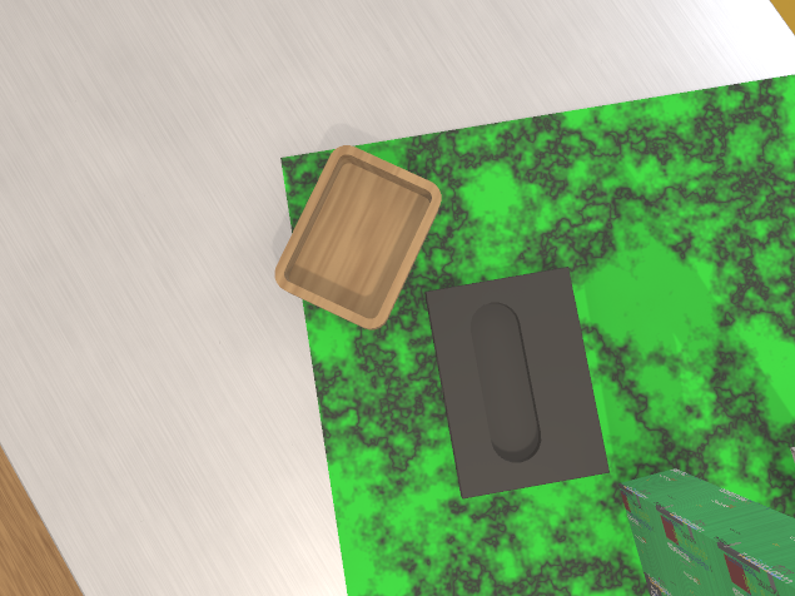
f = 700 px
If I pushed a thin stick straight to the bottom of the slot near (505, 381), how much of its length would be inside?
roughly 7 mm
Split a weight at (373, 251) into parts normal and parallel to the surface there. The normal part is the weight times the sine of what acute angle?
roughly 90°
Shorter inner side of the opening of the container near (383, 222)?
roughly 58 mm
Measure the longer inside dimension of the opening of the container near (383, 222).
roughly 80 mm
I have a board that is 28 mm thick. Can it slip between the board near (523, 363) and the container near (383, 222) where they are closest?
no
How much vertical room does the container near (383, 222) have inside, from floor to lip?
roughly 19 mm
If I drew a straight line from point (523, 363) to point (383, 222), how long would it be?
roughly 116 mm
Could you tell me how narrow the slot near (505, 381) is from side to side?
roughly 29 mm
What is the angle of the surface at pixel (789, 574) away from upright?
roughly 0°
